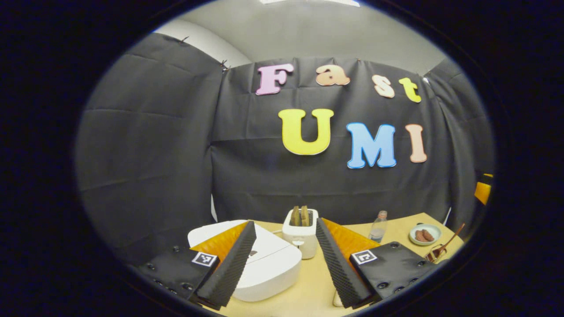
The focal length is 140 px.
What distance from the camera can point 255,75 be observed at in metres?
0.963

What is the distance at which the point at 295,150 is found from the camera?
844mm

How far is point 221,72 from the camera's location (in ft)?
3.337

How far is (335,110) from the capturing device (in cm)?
80.5

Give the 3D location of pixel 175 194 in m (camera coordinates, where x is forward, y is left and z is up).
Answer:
(0.681, 0.681, -0.241)

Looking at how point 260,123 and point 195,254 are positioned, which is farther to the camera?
point 260,123

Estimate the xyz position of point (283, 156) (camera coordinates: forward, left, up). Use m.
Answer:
(0.867, -0.008, 0.035)

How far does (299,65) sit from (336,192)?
1111 mm

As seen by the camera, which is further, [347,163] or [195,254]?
[347,163]

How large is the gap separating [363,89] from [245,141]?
0.946 metres

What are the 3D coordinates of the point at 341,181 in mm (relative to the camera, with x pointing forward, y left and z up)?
(791, -357, -138)

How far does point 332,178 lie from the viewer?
2.633ft

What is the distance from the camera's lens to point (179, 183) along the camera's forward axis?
28.44 inches

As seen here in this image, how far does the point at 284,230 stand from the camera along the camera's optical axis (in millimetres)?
440

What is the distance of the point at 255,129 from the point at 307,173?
47.2 centimetres

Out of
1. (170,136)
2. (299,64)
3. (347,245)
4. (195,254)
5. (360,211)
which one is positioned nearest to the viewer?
(195,254)

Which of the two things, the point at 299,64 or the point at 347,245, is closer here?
the point at 347,245

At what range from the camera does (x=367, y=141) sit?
0.750 meters

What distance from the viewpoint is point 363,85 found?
75.2 centimetres

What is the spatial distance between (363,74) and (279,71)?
67.5 centimetres

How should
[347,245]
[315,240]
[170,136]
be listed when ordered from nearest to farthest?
[347,245] < [315,240] < [170,136]

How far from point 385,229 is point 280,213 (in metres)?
0.657

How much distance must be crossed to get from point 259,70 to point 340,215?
1.409 metres
